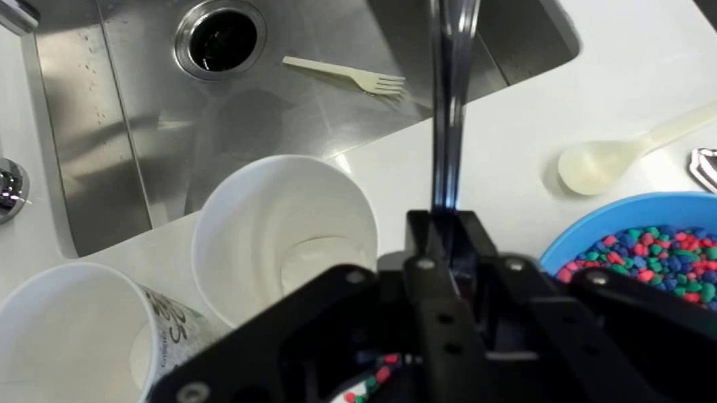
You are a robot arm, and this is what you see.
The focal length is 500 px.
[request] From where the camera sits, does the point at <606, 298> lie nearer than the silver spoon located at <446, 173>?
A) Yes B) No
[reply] A)
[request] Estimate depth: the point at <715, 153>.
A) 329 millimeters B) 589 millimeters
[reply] A)
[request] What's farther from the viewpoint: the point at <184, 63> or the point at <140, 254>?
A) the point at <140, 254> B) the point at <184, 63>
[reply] B)
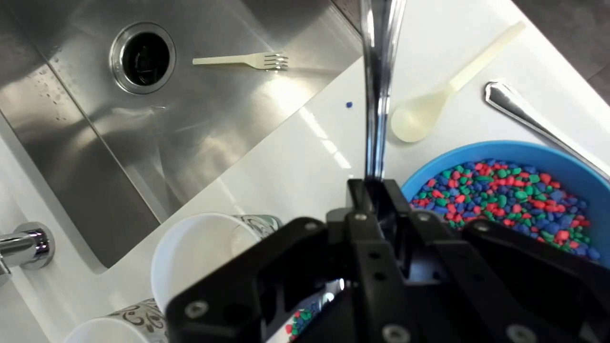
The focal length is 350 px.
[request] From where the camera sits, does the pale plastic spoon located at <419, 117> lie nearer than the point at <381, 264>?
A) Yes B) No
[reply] B)
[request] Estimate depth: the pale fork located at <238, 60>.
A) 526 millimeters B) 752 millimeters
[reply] A)
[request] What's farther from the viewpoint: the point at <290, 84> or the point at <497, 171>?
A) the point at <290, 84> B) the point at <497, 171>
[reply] A)
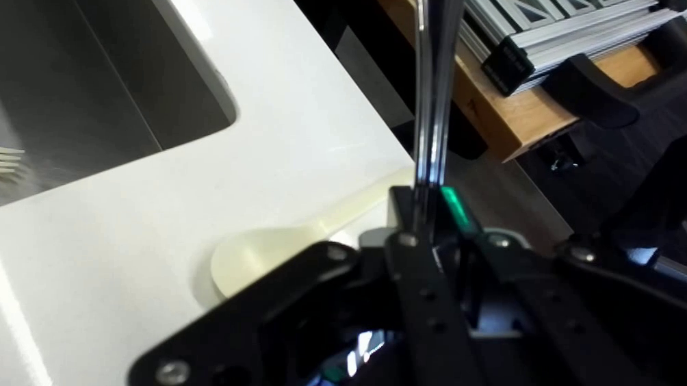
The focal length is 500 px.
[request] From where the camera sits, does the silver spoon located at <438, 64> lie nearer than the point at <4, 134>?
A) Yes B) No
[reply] A)
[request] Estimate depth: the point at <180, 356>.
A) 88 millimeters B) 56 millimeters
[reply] A)
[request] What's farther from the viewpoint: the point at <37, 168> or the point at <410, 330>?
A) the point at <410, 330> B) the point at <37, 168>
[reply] B)
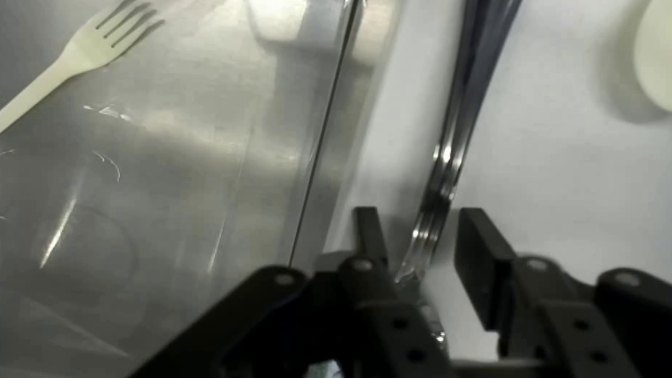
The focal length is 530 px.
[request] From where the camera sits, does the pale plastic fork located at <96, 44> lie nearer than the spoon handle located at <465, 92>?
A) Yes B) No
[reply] B)
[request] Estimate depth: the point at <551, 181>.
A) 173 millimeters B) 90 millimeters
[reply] A)
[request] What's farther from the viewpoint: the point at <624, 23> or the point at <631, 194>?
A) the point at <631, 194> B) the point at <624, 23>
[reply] A)
